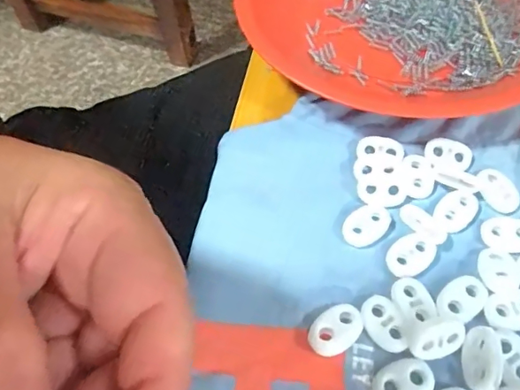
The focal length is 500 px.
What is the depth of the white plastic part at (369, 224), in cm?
21.9
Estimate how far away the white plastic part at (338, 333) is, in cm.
18.8
